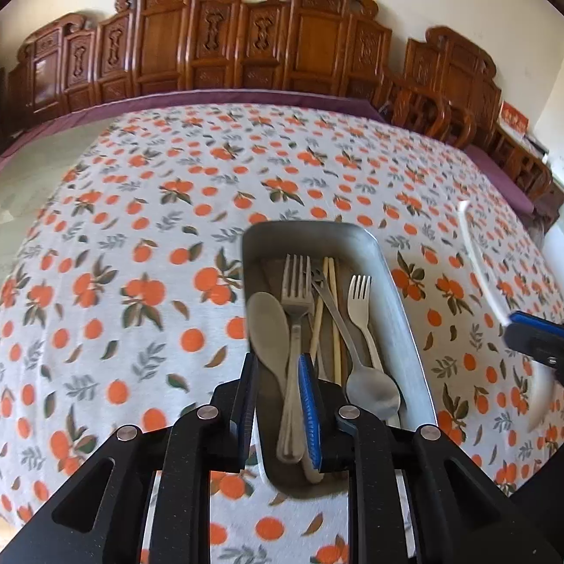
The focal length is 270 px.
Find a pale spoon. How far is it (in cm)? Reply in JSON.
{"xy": [267, 321], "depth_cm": 21.2}
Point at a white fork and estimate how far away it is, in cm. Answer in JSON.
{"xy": [360, 300], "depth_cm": 24.4}
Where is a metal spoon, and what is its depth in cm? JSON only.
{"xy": [371, 386], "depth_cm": 18.8}
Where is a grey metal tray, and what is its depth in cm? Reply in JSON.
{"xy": [399, 304], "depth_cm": 19.6}
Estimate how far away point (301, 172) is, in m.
0.365
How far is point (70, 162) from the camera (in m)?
0.349
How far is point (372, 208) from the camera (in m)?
0.341
